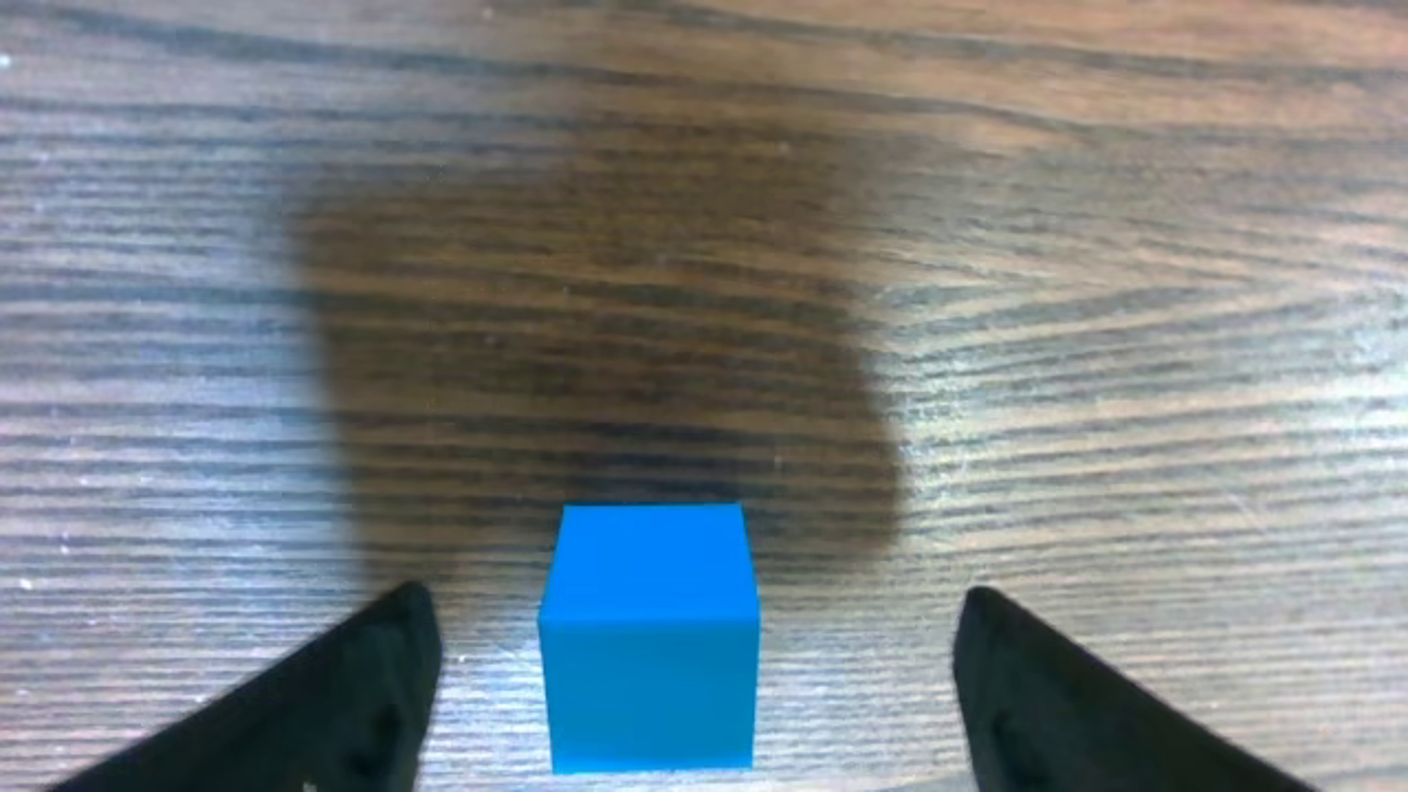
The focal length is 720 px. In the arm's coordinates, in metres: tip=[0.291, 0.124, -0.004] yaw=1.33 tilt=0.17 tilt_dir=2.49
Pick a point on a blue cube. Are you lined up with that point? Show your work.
Blue cube: pixel (652, 634)
Spot straight below the gripper: (703, 624)
Error right in the image: about -0.007 m
Error up in the image: about 0.009 m
Image right, in the arm's axes = (cos(yaw), sin(yaw)) = (cos(1.33), sin(1.33)) = (0.238, 0.971)
Image up, in the arm's axes = (-sin(yaw), cos(yaw)) = (-0.971, 0.238)
Move = error right * image right + error up * image up = -0.007 * (0.238, 0.971) + 0.009 * (-0.971, 0.238) = (-0.010, -0.005) m
Goal = tip + move = (0.291, 0.124) + (-0.010, -0.005) = (0.281, 0.119) m
Distance to move = sqrt((-0.010)^2 + (-0.005)^2) = 0.011 m
Lined up (within 0.02 m)? 0.011 < 0.02, so yes
